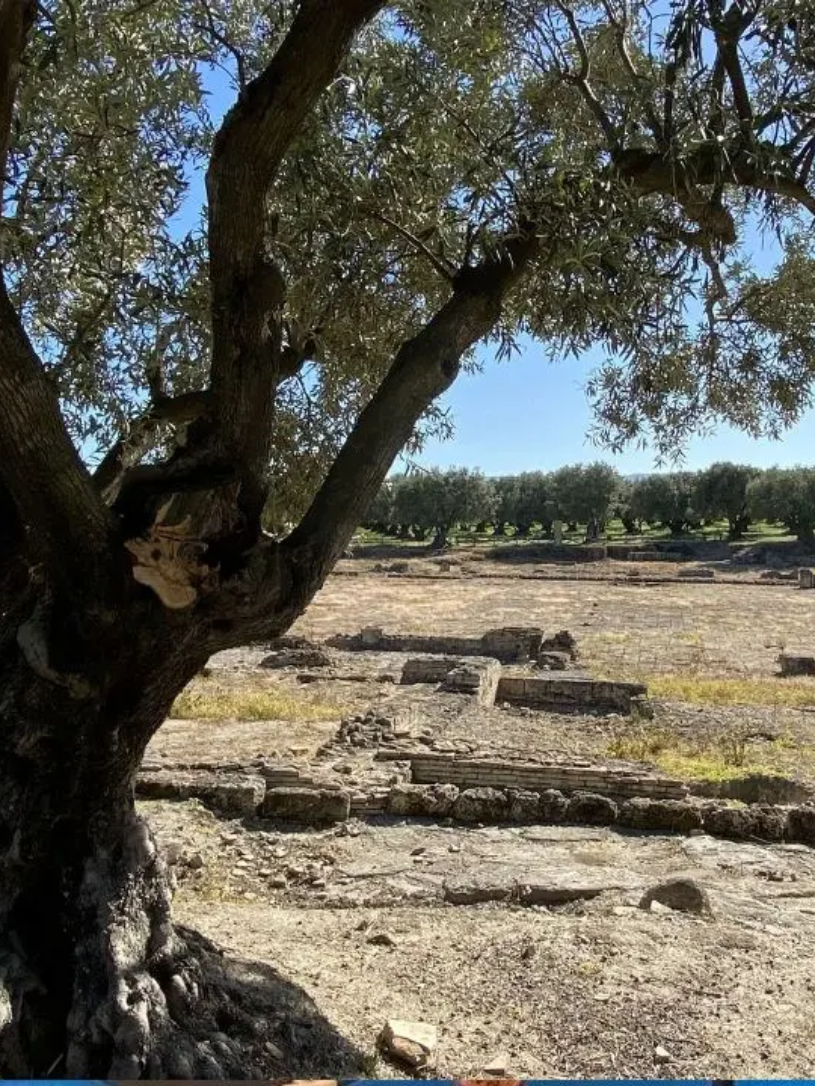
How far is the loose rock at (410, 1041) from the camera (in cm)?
449.2
